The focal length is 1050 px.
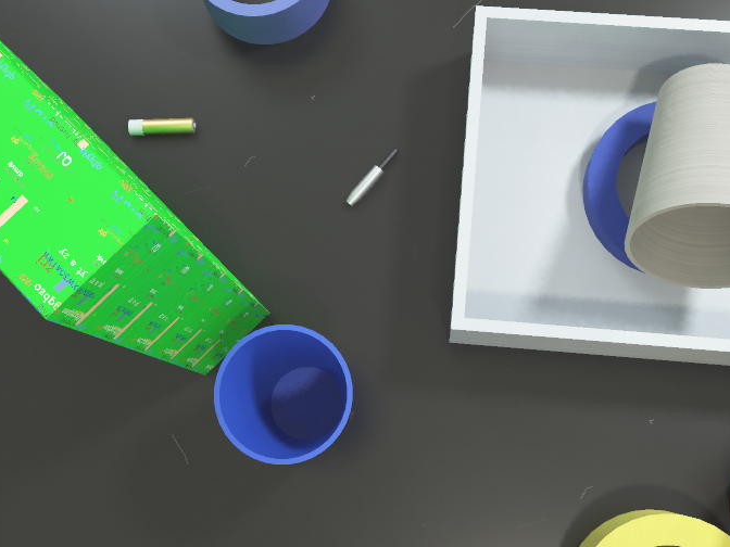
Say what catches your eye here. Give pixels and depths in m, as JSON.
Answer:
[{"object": "cup", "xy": [282, 394], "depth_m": 0.684}, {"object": "plug", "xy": [369, 180], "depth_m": 0.699}, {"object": "battery", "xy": [161, 126], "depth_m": 0.713}]

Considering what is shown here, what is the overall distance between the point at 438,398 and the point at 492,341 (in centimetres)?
5.6

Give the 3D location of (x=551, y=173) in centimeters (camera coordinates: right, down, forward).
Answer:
(12.4, -6.7, 69.8)

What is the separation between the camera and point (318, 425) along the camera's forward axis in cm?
67.9

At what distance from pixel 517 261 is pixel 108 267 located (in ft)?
1.115

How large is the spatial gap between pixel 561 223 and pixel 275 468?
24.5 centimetres

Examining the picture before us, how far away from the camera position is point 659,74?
705 mm

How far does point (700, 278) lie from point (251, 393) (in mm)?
279

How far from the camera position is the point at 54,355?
0.702 m

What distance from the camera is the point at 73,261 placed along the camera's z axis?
16.14 inches

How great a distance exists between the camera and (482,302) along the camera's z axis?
687 millimetres

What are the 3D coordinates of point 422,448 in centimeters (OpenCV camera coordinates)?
(3.7, 11.3, 67.6)

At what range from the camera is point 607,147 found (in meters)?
0.674

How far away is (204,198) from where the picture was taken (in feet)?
2.342

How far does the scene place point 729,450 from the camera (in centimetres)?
66.4
